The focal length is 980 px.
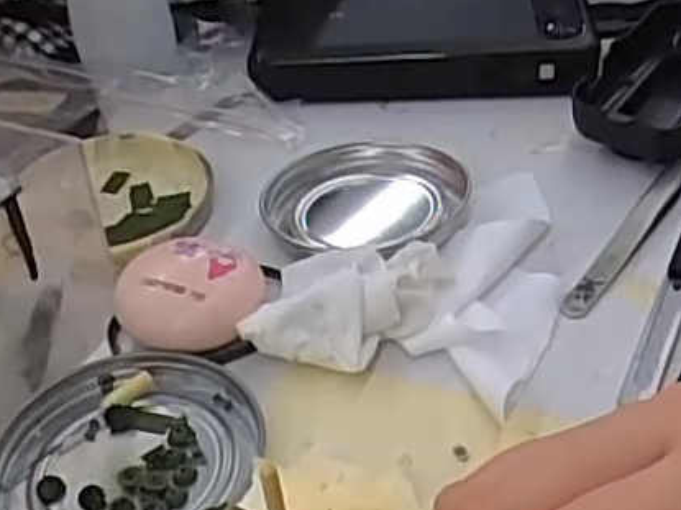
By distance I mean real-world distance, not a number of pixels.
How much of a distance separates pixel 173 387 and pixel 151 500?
0.150ft

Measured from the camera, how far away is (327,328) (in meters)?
0.315

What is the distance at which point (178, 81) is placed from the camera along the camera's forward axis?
1.527ft

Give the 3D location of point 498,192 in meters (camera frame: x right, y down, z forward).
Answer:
(0.065, -0.025, 0.392)

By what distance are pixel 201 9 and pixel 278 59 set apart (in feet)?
0.236

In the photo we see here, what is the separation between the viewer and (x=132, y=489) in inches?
11.36

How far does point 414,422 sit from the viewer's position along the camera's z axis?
0.303 metres

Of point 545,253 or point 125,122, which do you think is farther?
point 125,122

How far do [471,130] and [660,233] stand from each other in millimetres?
105

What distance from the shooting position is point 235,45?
494mm

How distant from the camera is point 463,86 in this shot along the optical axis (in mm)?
446

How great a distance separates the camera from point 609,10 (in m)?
0.505

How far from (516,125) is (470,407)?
0.551ft

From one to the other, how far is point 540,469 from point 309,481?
0.089m

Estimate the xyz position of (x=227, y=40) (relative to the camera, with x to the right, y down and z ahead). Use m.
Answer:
(-0.053, -0.104, 0.495)

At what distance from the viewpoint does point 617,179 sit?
0.389 meters

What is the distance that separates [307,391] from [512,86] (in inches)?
7.76

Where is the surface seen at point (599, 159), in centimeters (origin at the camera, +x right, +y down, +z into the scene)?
(11.0, -3.9, 40.2)

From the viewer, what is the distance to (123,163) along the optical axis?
1.393 feet
